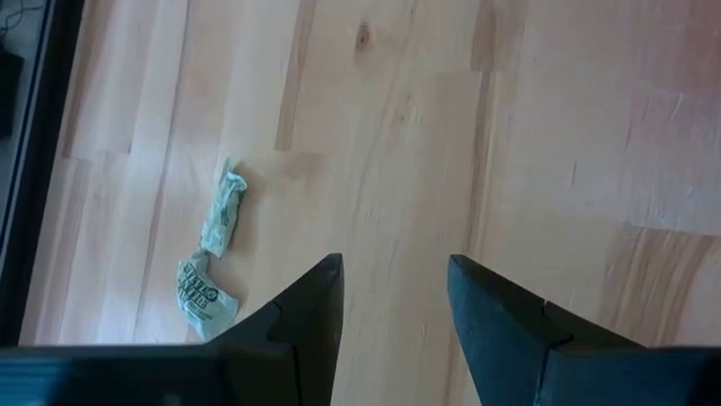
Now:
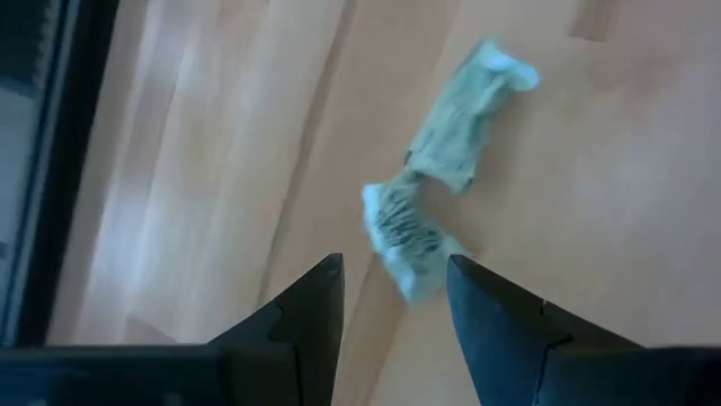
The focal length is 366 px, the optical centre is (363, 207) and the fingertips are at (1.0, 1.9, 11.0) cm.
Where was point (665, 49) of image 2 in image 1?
[319, 150]
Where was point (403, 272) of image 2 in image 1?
[194, 319]
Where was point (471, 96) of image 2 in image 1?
[222, 197]
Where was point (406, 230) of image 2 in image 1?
[191, 289]
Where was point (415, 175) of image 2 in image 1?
[203, 252]
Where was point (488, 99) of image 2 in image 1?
[228, 198]
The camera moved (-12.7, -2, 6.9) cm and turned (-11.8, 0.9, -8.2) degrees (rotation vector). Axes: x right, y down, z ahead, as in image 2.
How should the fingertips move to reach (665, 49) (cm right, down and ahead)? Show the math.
In image 1: (319, 150)
Lens distortion: small
Corrected for the turn = (319, 150) rotated by (11.8, -0.9, 8.2) degrees = (325, 62)
Disparity in x = 325 - 665 = -340 px
Pixels from centre = 325 - 363 = -38 px
Depth = (focal length · move right - pixels from centre · move ahead) / disparity = (366 · (-12.7) - (-38) · 6.9) / (-340) = (-4648.2 - (-262.2)) / (-340) = -4386 / (-340) = 12.9 cm
Right of the camera ≈ 10.8 cm
Down from the camera ≈ -5.6 cm
Offset = (right, down, depth) - fingertips = (10.8, -5.6, 12.9) - (1.0, 1.9, 11.0) = (9.8, -7.5, 1.9) cm
Between the fingers? no
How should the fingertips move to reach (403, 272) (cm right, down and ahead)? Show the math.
In image 1: (194, 319)
Lens distortion: small
Corrected for the turn = (194, 319) rotated by (11.8, -0.9, 8.2) degrees = (184, 217)
Disparity in x = 184 - 403 = -219 px
Pixels from centre = 184 - 363 = -179 px
Depth = (focal length · move right - pixels from centre · move ahead) / disparity = (366 · (-12.7) - (-179) · 6.9) / (-219) = (-4648.2 - (-1235.1)) / (-219) = -3413.1 / (-219) = 15.6 cm
Right of the camera = (x - centre x) · depth / focal length = (403 - 363) · 15.6 / 366 = 1.7 cm
Down from the camera = (y - centre y) · depth / focal length = (272 - 207) · 15.6 / 366 = 2.8 cm
Offset = (right, down, depth) - fingertips = (1.7, 2.8, 15.6) - (1.0, 1.9, 11.0) = (0.7, 0.9, 4.6) cm
Between the fingers? no
